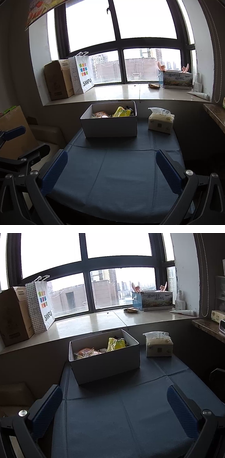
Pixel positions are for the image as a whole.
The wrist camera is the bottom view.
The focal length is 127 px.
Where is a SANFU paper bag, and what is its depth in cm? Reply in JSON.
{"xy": [41, 305], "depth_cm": 81.5}
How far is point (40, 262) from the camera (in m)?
0.852
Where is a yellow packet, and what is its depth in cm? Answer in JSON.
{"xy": [116, 344], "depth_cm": 58.2}
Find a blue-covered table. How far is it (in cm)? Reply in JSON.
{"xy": [124, 412], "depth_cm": 37.1}
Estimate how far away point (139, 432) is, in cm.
30.1
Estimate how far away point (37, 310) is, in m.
0.781
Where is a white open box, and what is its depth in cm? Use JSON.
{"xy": [105, 359], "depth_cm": 49.8}
